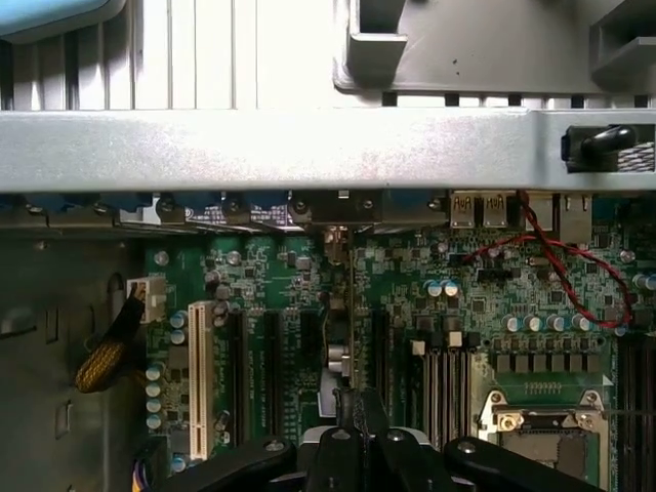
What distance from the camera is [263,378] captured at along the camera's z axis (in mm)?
235

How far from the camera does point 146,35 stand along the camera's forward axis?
0.249 meters

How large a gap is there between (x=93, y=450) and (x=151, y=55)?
22.6 cm

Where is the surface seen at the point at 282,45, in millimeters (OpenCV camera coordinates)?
(-28, -127, 248)

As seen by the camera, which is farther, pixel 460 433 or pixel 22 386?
pixel 460 433

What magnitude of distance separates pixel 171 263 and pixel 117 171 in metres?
0.161

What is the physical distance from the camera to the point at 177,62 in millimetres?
248

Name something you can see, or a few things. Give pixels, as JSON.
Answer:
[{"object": "gpu", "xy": [349, 309]}, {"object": "red wire", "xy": [574, 271]}]

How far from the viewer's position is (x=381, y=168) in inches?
3.24

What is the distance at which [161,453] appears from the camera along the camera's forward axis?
0.737 ft

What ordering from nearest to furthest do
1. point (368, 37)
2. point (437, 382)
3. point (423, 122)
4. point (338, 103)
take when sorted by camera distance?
point (423, 122)
point (368, 37)
point (437, 382)
point (338, 103)

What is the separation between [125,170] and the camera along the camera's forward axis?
0.082 meters

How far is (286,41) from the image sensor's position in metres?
0.248

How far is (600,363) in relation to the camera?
9.23 inches

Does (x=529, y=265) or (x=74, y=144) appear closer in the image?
(x=74, y=144)

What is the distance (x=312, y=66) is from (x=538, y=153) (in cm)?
19.9

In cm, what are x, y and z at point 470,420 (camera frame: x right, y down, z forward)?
(8.4, 9.9, 23.4)

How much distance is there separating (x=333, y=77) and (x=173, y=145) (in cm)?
18.9
